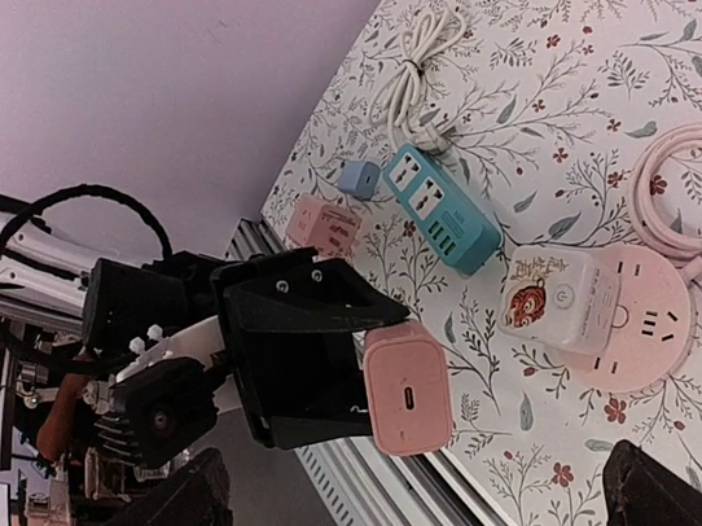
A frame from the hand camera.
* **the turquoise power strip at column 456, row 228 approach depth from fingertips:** 293 millimeters
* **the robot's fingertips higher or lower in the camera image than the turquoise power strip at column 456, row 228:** lower
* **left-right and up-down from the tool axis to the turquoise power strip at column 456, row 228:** 40 millimeters right, 57 millimeters down
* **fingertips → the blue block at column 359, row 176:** 445 millimeters
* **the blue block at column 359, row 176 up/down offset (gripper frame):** 50 millimeters down
